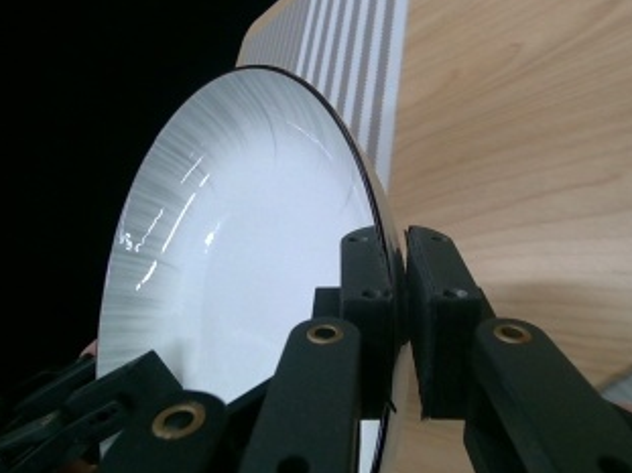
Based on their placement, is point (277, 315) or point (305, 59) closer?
point (277, 315)

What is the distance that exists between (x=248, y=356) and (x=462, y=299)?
0.123 m

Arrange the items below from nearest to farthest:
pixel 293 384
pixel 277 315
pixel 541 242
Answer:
pixel 293 384 → pixel 277 315 → pixel 541 242

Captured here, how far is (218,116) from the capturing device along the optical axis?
0.183 m

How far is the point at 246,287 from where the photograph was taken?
184 millimetres

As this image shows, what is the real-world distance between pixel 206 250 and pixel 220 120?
59mm

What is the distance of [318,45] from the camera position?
44.1cm

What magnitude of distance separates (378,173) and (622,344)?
0.184 meters

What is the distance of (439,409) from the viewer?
76mm

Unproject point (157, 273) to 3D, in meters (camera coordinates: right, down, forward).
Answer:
(-0.075, 0.017, 0.217)

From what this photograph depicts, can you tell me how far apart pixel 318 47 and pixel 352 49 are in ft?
0.219

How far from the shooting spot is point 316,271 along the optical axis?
15.3cm

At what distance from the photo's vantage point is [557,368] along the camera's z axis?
5.8 centimetres

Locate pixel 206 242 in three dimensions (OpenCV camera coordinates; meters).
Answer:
(-0.049, 0.003, 0.205)

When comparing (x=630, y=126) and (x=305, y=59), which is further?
(x=305, y=59)

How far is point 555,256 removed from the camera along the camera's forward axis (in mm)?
188

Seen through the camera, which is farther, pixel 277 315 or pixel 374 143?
pixel 374 143

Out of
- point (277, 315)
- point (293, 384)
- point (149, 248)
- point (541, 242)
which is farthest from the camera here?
point (149, 248)

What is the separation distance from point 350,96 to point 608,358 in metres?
0.274

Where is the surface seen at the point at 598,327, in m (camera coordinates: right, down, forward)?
(0.112, 0.036, 0.165)

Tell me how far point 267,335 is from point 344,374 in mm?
114

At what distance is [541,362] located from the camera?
0.059m

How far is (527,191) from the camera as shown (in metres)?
0.209
